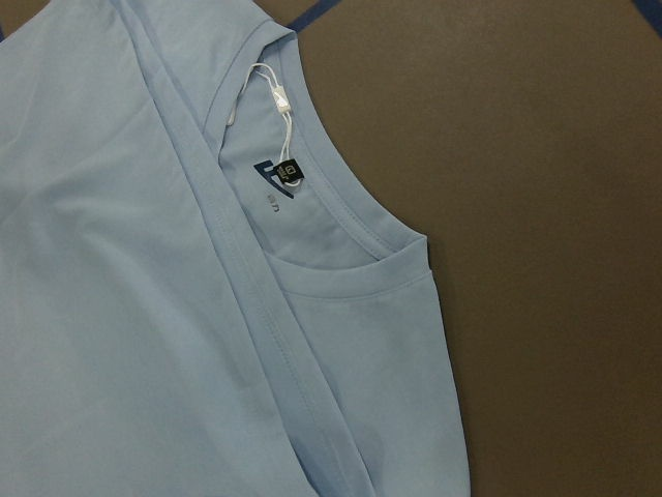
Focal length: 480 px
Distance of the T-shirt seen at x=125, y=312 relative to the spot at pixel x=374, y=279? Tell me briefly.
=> Somewhere around 0.182 meters.
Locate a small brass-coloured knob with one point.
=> I can't find the small brass-coloured knob in this picture.
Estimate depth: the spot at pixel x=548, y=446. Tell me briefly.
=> Depth: 0.231 meters.
